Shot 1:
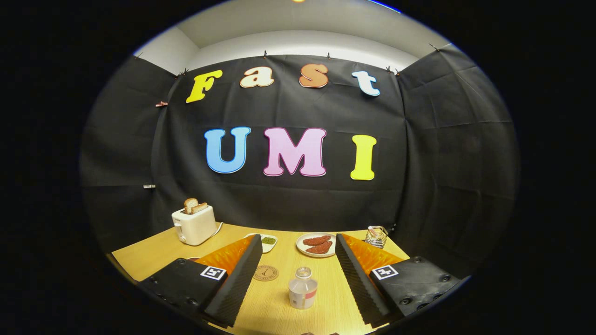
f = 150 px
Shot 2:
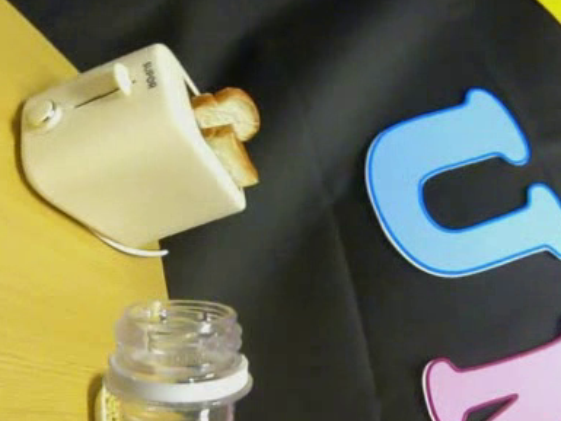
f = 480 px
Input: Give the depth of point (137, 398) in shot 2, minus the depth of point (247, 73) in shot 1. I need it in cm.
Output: -70.7 cm
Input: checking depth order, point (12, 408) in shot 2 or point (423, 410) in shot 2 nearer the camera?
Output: Point (12, 408) in shot 2
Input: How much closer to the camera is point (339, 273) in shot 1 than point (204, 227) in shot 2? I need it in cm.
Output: 36.1 cm
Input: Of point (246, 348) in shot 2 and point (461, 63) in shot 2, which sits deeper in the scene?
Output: Point (461, 63) in shot 2
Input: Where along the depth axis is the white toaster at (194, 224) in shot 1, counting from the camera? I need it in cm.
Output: About 48.3 cm
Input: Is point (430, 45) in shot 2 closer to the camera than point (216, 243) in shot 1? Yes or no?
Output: No
